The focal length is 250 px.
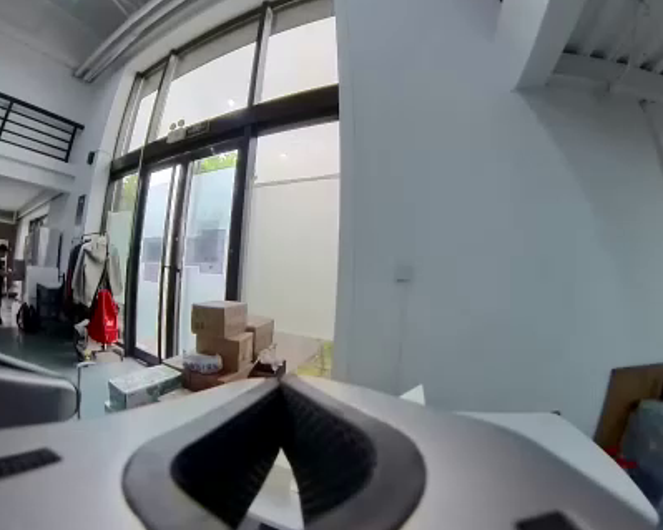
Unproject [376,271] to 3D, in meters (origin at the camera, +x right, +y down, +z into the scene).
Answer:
(0.254, 0.038, 1.436)

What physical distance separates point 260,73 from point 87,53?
4.056m

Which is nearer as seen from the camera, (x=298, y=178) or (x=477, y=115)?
(x=477, y=115)

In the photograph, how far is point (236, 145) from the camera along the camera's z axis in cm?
212.6

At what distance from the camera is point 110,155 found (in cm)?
270.5

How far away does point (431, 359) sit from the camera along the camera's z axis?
52.06 inches

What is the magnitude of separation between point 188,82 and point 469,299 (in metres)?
3.869

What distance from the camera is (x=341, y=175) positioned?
5.011ft

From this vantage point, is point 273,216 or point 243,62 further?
point 243,62

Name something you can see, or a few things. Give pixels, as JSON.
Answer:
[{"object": "table", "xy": [537, 434]}]

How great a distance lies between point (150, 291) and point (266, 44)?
3.158 meters

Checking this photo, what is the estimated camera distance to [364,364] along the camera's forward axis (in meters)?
1.410

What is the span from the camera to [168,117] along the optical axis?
253.9 centimetres

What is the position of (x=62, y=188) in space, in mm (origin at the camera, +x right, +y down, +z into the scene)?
(-4458, -1287, 2605)

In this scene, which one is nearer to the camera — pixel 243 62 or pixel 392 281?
pixel 392 281

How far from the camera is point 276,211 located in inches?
79.11

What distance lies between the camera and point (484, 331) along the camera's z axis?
1262 mm

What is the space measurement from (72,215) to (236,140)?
3225 millimetres
